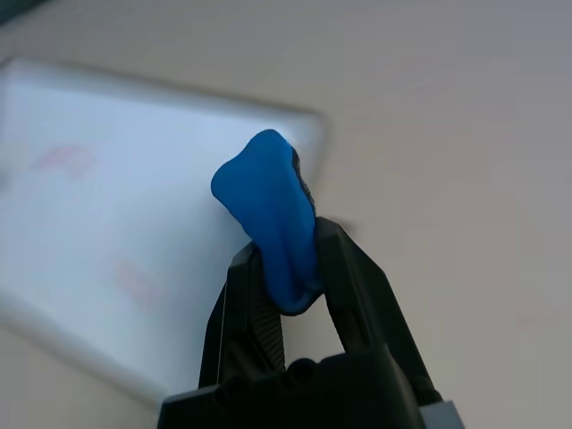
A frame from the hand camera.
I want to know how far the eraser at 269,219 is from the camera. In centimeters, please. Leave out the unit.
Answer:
12.1
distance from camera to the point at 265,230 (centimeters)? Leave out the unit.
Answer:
12.0
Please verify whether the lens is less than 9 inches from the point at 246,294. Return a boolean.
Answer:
true
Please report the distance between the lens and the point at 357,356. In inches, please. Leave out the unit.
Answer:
2.6
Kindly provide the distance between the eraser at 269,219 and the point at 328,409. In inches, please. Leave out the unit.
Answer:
2.7
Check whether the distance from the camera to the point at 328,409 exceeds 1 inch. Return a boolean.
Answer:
true
